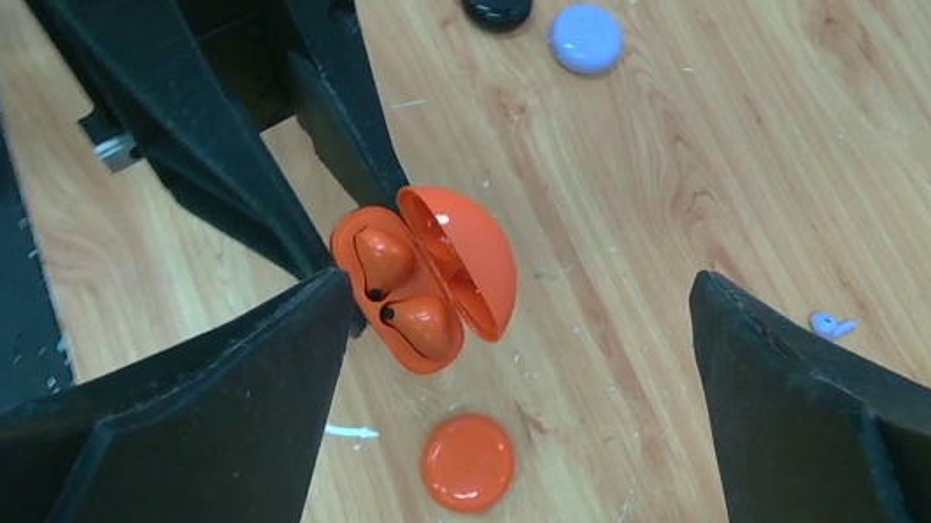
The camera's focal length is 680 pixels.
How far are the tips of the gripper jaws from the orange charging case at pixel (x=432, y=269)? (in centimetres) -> 4.4 centimetres.
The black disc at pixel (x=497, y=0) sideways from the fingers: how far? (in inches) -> Left 1.1 inches.
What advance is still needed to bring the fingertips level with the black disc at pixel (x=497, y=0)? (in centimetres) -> 30.9 centimetres.
